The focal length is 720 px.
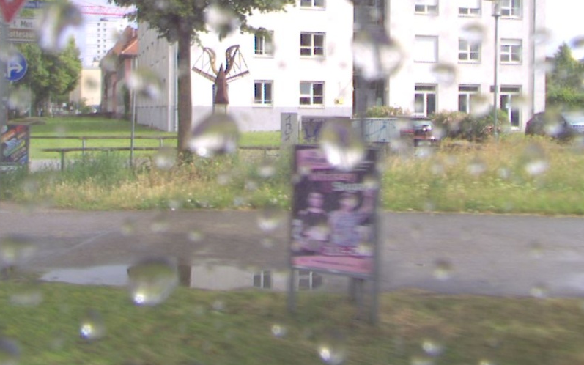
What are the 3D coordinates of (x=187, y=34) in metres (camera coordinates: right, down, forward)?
(-2.09, -2.82, 14.06)

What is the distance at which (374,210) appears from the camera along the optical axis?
5078 mm

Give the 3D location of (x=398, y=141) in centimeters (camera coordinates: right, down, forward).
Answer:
(248, -94, 1686)

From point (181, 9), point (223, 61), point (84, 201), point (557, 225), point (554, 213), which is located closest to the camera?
point (557, 225)

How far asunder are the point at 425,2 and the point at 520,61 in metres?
7.33

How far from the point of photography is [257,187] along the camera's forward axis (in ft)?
38.9

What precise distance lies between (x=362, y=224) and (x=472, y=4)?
41.0m

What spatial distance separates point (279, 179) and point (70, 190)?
3.62 m

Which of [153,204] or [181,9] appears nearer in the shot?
[153,204]

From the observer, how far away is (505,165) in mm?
12321

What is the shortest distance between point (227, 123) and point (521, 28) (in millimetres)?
20138

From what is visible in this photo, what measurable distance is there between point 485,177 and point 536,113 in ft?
115

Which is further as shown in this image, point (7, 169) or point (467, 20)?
point (467, 20)

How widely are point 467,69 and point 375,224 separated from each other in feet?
132

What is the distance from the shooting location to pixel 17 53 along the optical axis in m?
14.0

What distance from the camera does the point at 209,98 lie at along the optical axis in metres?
39.2

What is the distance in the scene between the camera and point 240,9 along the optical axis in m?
14.6

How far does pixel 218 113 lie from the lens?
119ft

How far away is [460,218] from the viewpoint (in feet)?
33.5

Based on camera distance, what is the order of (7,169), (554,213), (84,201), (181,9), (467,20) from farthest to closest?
(467,20) > (7,169) > (181,9) > (84,201) > (554,213)

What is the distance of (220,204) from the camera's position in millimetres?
10840

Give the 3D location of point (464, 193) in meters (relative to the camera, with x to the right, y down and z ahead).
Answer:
(2.55, 0.14, 10.79)

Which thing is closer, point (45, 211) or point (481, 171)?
point (45, 211)
